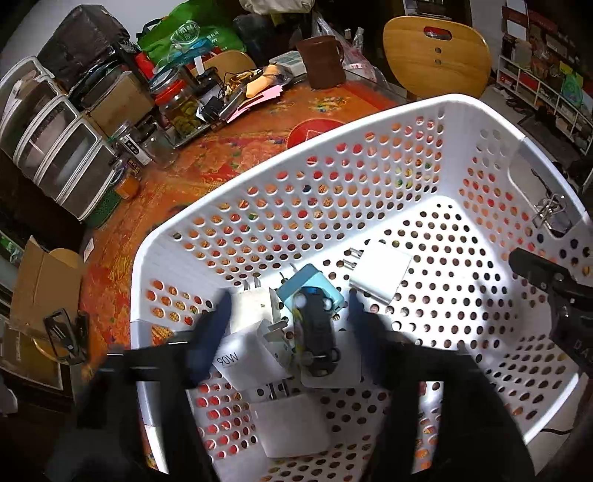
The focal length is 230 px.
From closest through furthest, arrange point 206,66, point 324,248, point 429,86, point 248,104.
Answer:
1. point 324,248
2. point 248,104
3. point 429,86
4. point 206,66

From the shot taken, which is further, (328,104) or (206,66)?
(206,66)

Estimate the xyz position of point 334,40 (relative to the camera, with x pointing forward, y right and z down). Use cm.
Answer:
(34.7, 9.3, -40.9)

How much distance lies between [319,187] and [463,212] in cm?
16.5

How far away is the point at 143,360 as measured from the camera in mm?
61

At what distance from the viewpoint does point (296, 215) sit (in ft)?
0.617

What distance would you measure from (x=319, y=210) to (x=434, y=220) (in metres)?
0.126

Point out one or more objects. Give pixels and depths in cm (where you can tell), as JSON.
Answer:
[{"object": "white perforated basket", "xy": [370, 121], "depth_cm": 13.9}, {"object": "teal charger", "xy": [326, 287], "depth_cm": 18.4}, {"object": "cardboard box", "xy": [40, 286]}, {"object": "toy car", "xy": [315, 330], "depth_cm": 15.2}, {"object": "white charger", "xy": [381, 274], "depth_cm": 17.4}]

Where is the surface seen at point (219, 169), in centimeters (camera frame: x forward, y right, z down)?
(38.8, -13.0, -11.6)

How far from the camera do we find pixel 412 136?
6.03 inches

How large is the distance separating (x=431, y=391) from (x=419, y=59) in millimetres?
938

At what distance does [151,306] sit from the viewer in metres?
0.134

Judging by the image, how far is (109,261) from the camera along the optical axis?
39.3 centimetres

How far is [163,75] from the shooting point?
41.2 centimetres

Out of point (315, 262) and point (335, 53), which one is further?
point (335, 53)

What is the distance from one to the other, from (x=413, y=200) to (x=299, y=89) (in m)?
0.408

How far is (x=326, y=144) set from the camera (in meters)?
0.145

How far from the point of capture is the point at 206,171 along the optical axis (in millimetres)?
402
